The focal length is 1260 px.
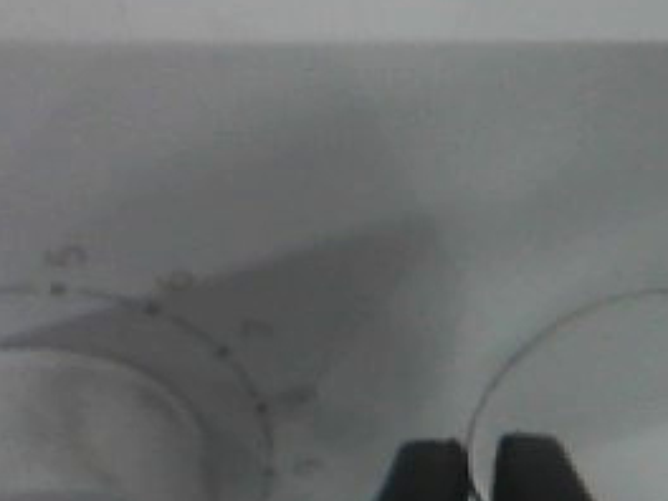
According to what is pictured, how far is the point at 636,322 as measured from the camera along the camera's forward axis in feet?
0.434

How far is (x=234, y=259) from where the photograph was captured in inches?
4.56

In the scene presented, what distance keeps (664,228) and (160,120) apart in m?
0.053

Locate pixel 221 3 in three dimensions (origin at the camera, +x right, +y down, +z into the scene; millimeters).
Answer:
(-10, -22, 113)

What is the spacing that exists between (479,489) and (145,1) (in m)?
0.055

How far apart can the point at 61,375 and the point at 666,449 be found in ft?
0.229

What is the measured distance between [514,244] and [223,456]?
0.035 metres

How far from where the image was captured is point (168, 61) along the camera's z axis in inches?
4.17

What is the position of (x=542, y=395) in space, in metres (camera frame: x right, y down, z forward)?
(0.022, 0.016, 0.134)

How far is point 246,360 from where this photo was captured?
12.2cm

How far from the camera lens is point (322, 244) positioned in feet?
0.386

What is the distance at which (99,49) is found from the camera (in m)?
0.104

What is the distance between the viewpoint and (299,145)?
0.112 metres

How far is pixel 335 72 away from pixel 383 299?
0.080 ft

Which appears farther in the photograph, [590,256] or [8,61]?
[590,256]

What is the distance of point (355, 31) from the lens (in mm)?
111

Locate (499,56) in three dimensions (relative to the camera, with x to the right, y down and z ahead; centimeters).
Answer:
(1.5, -1.8, 11.3)

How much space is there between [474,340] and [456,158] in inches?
0.83

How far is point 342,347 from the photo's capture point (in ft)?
0.407
